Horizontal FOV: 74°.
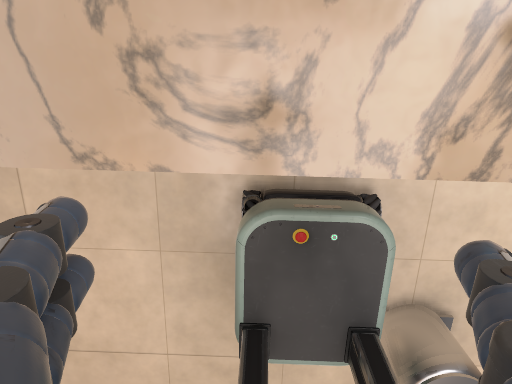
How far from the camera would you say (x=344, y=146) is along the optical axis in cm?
32.7

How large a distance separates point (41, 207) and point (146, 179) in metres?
1.166

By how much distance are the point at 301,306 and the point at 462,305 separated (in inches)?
29.33

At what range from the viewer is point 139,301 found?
1.399 m

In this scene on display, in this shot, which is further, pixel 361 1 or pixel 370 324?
pixel 370 324

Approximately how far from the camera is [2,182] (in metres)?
1.251

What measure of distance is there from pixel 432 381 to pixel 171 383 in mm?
1072

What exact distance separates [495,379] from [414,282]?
1.426 m

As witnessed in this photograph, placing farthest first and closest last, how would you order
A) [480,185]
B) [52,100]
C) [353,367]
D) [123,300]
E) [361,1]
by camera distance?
[123,300], [480,185], [353,367], [52,100], [361,1]

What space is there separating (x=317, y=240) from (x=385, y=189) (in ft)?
1.269

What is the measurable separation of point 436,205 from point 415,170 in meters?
1.036

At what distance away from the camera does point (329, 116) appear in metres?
0.319

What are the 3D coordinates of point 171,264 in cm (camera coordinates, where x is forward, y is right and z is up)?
(134.1, -33.1, -28.4)

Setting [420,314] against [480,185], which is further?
[420,314]

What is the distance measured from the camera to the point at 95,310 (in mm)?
1418

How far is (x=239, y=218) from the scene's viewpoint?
1.273m

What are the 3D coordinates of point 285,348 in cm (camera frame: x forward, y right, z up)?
(113.4, 9.8, -51.8)

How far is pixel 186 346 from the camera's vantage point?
4.806 feet

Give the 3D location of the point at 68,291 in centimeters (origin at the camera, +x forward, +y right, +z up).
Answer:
(10.7, -5.8, -3.1)

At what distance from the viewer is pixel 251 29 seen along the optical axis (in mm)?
297

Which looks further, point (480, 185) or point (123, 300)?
point (123, 300)

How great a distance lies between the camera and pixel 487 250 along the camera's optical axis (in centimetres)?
11.4

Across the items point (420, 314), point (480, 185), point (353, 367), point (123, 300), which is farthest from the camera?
point (123, 300)
